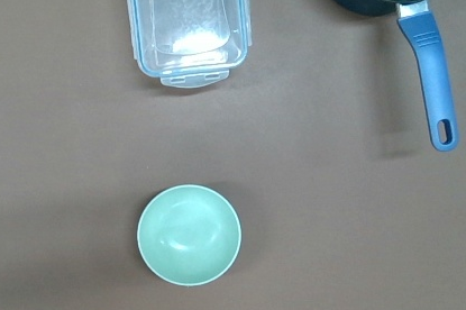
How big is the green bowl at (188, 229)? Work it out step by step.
Actual size ~ 13.9 cm
Edge pixels: (137, 235), (240, 235)
Size in the image = 240 - 137 = 103 px
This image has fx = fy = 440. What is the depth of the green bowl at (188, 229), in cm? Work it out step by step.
Distance from the camera = focal length * actual size / size in the image = 440 * 13.9 / 103 = 59.4 cm
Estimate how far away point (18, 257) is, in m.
0.62
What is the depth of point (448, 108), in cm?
48.7
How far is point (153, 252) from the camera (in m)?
0.59
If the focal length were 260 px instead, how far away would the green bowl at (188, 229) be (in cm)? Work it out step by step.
Distance from the camera = focal length * actual size / size in the image = 260 * 13.9 / 103 = 35.1 cm
